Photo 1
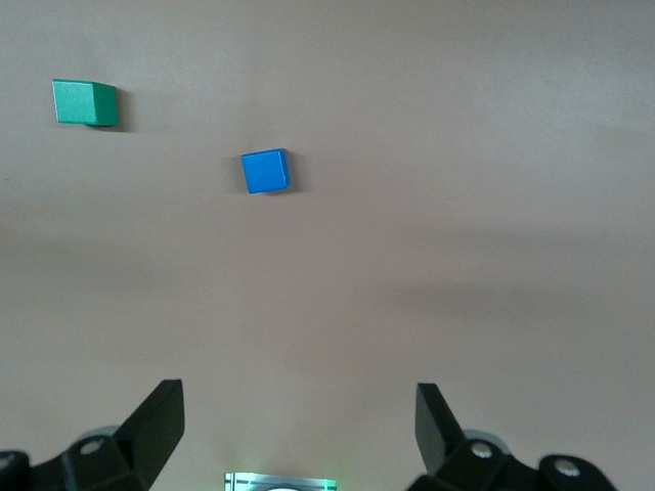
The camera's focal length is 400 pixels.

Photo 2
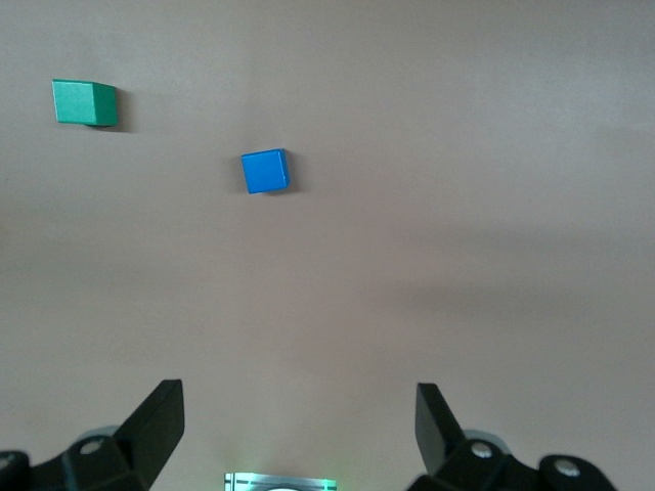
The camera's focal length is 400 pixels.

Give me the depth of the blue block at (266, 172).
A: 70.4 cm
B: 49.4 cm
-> B
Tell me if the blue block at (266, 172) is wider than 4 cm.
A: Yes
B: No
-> A
